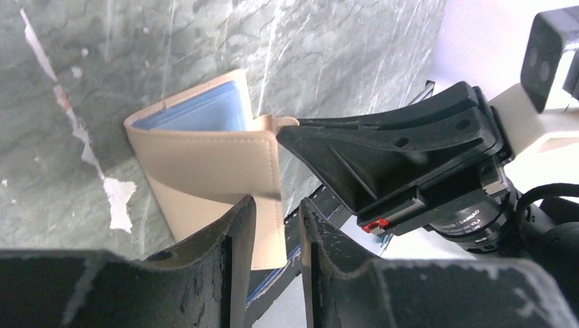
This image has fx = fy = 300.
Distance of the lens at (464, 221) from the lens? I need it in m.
It's roughly 0.184m from the lens.
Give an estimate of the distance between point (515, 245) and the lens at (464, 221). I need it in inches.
Roughly 1.6in.
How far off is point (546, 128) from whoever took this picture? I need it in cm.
I'd estimate 14.4cm.
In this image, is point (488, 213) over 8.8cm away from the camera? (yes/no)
Yes.
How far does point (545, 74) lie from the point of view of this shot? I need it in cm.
14.6cm.
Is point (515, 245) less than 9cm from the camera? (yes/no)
No.
